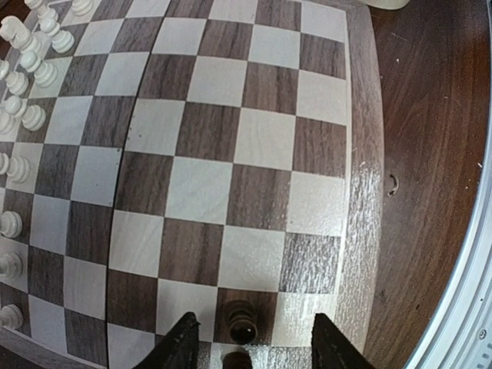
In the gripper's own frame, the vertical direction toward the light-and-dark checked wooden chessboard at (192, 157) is up.
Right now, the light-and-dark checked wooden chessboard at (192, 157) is 3.3 inches from the gripper tips.
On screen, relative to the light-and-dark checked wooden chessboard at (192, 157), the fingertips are lower.
